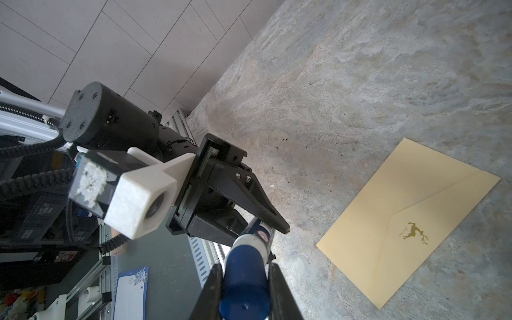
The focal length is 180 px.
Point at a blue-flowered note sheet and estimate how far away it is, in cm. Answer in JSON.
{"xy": [130, 293], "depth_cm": 54.3}
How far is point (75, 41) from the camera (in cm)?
46.1
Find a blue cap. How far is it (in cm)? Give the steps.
Position in the image: (243, 277)
Edge pixels: (223, 282), (267, 282)
Apparent size = 267 - 223 = 44 px
True size ≈ 2.0 cm
Depth = focal length · true size / apparent size = 180 · 2.0 / 44 = 8.2 cm
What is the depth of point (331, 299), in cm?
28.6
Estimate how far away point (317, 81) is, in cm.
40.7
